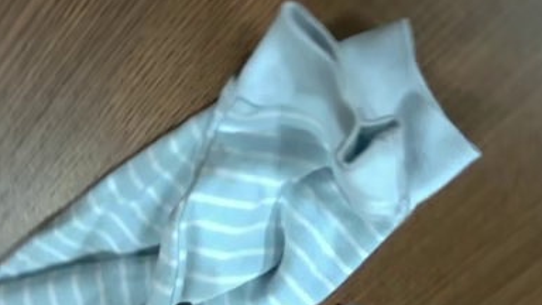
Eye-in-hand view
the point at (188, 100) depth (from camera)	17.4 centimetres.
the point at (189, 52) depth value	16.7 centimetres.
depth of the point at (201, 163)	17.1 centimetres.
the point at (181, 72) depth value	17.0 centimetres.
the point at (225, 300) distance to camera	17.7 centimetres.
